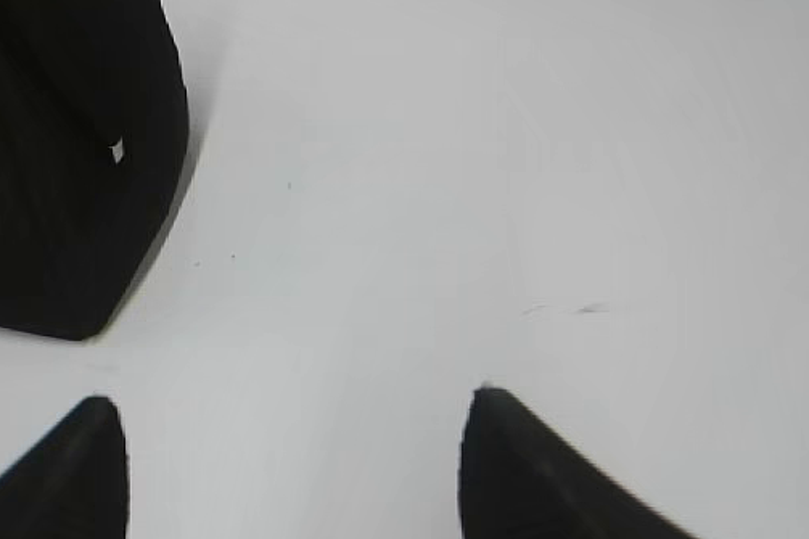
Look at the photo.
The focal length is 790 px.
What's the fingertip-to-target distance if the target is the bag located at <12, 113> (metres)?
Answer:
0.248 metres in a straight line.
